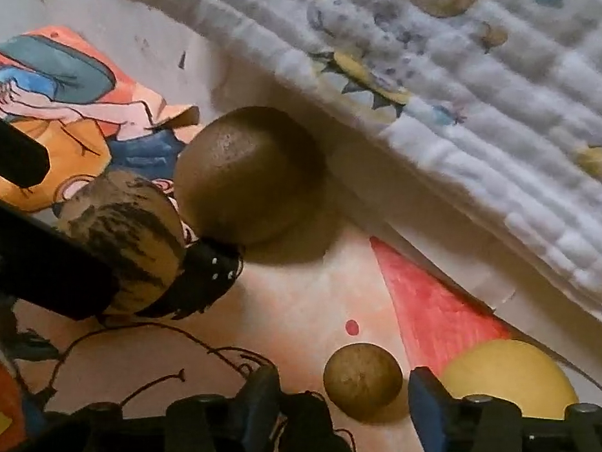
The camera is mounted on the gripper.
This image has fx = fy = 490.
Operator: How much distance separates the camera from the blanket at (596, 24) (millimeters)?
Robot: 118 mm
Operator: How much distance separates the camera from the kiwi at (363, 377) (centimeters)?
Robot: 16.9 cm
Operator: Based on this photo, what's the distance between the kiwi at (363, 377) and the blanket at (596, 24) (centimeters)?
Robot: 14.1 cm
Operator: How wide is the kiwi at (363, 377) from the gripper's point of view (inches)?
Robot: 1.1 in
